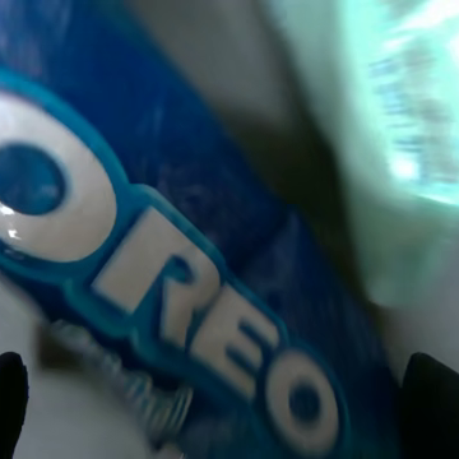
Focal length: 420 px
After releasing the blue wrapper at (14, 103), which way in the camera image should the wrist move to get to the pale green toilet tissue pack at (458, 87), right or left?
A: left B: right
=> B
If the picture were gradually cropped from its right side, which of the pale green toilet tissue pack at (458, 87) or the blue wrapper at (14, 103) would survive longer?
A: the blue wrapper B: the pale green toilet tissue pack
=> A
